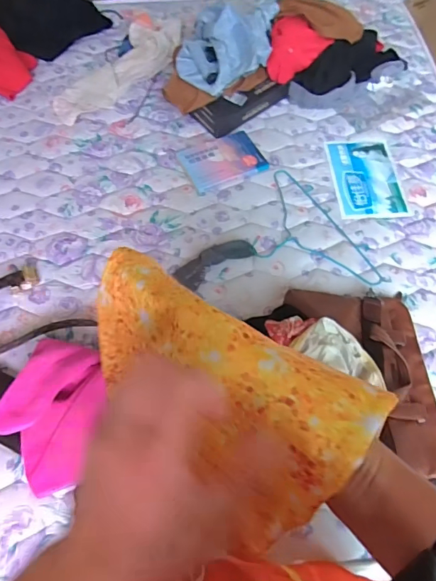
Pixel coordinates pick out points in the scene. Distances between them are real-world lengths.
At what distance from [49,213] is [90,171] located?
0.16 m

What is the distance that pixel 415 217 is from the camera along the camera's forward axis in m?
1.04

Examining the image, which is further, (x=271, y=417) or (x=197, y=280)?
(x=197, y=280)

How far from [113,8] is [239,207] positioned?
95.0 centimetres

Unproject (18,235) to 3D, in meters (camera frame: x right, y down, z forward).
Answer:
(-0.474, -0.130, 1.014)

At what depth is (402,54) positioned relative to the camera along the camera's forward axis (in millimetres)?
1342

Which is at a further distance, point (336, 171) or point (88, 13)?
point (88, 13)

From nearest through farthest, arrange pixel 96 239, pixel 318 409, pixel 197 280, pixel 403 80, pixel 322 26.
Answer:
pixel 318 409, pixel 197 280, pixel 96 239, pixel 322 26, pixel 403 80

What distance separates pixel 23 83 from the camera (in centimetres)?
125.4

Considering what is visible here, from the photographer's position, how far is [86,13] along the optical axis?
4.543 feet

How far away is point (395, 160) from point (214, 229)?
1.750 ft

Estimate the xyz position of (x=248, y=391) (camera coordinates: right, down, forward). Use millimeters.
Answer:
(19, 64, 269)

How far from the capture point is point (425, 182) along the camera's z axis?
1.09 meters

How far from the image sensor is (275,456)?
265 millimetres

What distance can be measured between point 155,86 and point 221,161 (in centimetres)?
38.2

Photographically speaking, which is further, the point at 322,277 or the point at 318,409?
the point at 322,277

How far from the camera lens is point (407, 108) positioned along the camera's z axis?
1.23m

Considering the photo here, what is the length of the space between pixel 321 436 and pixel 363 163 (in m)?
1.03

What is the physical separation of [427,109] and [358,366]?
2.876 feet

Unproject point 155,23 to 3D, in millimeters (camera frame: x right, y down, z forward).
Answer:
(-205, -883, 1414)

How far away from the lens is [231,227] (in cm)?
103.3

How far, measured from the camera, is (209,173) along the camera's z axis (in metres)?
1.10

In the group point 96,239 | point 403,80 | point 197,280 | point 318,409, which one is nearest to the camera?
point 318,409
